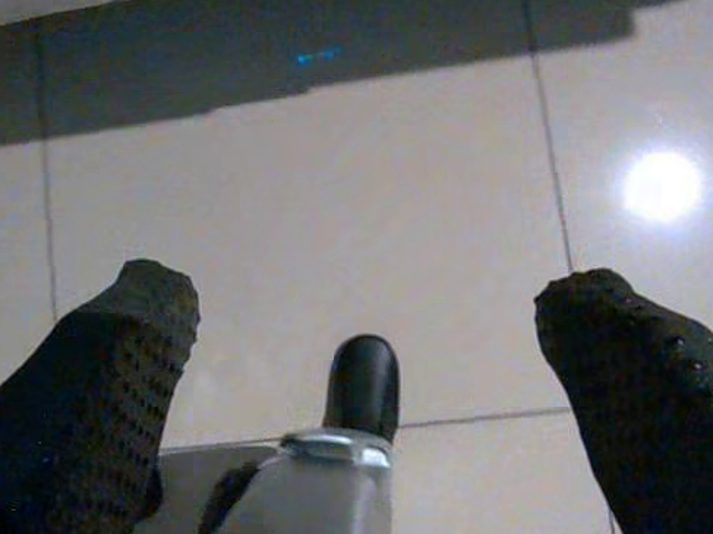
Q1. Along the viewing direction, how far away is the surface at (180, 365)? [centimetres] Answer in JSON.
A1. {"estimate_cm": 9.2}

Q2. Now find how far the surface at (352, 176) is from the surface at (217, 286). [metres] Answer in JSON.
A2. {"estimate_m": 0.185}

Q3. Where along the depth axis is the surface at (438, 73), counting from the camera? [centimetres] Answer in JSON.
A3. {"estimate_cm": 63.1}

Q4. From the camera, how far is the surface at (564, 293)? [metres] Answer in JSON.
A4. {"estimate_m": 0.093}

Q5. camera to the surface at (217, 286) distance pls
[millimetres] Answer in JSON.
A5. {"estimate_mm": 628}

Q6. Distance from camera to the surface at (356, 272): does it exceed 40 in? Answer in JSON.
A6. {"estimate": false}

